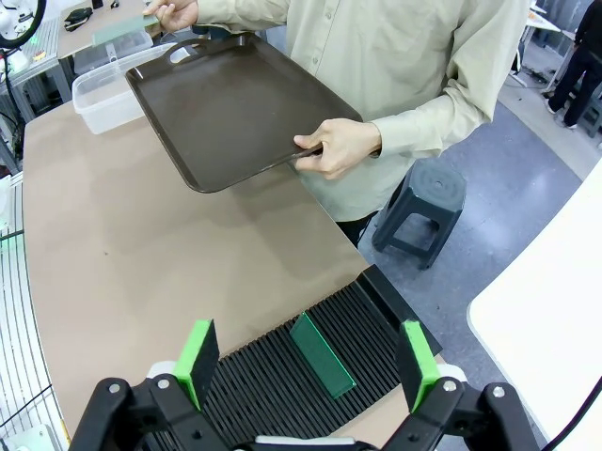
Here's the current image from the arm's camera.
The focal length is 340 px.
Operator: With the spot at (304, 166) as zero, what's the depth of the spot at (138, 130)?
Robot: The additional distance from the camera to the spot at (138, 130), beyond the spot at (304, 166), is 26.8 centimeters.
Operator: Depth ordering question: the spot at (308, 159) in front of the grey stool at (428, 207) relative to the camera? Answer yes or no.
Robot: Yes
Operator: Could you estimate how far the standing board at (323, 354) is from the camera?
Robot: The camera's distance to the standing board at (323, 354) comes out to 43.0 centimeters.
